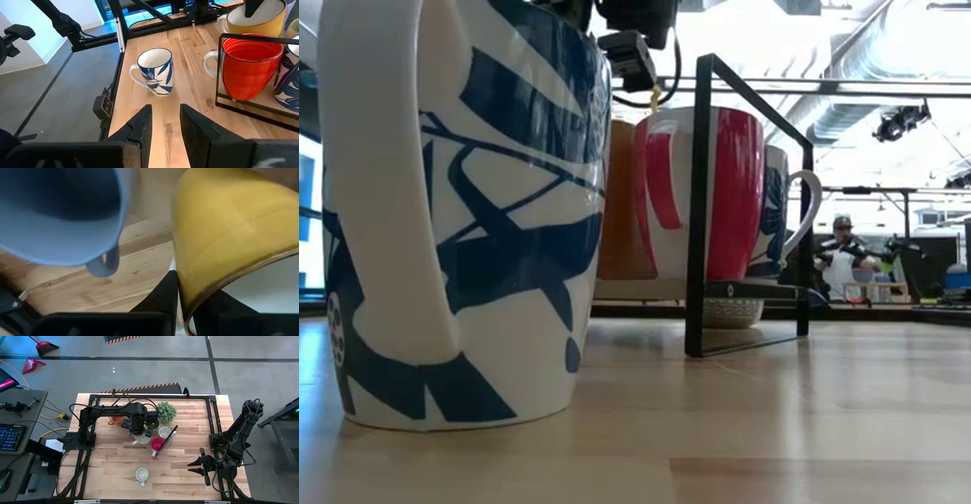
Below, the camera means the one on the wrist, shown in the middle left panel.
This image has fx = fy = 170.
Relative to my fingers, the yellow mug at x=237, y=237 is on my right.
